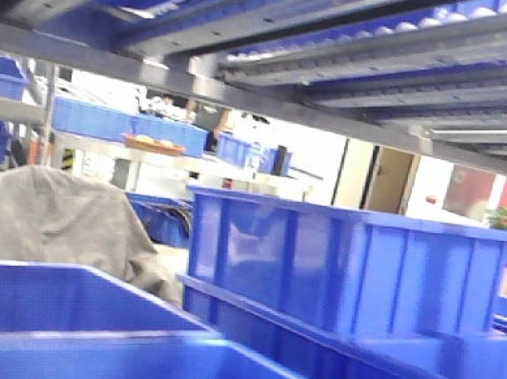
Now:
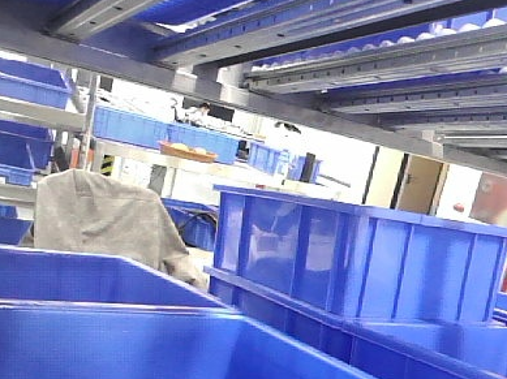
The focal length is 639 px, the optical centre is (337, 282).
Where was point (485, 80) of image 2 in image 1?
[490, 71]
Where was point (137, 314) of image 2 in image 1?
[105, 345]
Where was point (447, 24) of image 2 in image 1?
[454, 8]
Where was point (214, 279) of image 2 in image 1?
[189, 289]
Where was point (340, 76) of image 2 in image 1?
[330, 66]
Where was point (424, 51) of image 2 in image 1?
[428, 39]
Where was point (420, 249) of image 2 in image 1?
[418, 257]
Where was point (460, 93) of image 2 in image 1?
[462, 85]
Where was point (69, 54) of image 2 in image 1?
[24, 42]
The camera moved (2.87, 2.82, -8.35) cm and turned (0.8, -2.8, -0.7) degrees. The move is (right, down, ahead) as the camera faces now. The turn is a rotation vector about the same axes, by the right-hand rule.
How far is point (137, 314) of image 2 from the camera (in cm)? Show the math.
Same point in image 1: (105, 345)
Lens distortion: small
With the camera's turn undone = (105, 345) rotated by (-0.8, 2.8, 0.7) degrees = (139, 350)
Parallax in y = 350 - 314 = 36 px
Pixels from centre = 350 - 282 = 68 px
Depth = (focal length * move down - pixels from centre * move ahead) / parallax = (639 * 2.82 - 68 * (-8.35)) / 36 = (1801.98 - (-567.8)) / 36 = 2369.78 / 36 = 65.8 cm
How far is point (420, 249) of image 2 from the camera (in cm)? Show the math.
Same point in image 1: (418, 257)
Lens distortion: small
With the camera's turn undone = (418, 257) rotated by (-0.8, 2.8, 0.7) degrees = (450, 267)
Parallax in x = 450 - 420 = 30 px
Pixels from centre = 450 - 337 = 113 px
Depth = (focal length * move right - pixels from centre * move ahead) / parallax = (639 * 2.87 - 113 * (-8.35)) / 30 = (1833.93 - (-943.55)) / 30 = 2777.48 / 30 = 92.6 cm
